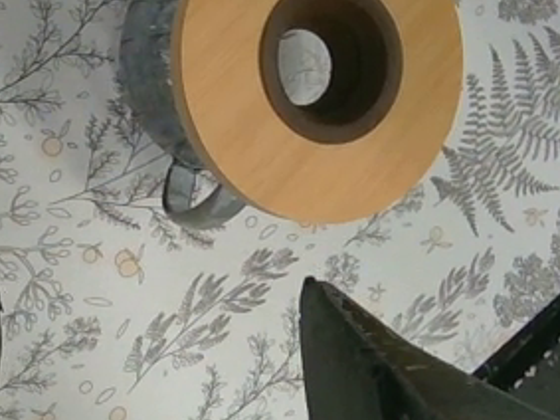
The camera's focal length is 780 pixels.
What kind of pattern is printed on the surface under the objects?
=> Plants, with leaves and sprigs
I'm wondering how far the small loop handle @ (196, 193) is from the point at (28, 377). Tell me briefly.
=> Around 120 mm, point to point.
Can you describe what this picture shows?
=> A wooden ring-shaped piece with a dark-lined hole sits over a grey mug on a pale, plant-patterned surface, with dark gripper parts at the lower right.
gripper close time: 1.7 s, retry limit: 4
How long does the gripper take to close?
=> 1.7 s
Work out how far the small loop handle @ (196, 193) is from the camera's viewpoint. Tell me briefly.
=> Roughly 385 mm from the viewpoint.
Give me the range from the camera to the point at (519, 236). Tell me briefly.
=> Somewhere near 495 mm.
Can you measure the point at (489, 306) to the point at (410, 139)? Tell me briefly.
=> Best guess: 212 mm.
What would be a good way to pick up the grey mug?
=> Grip it by its handle
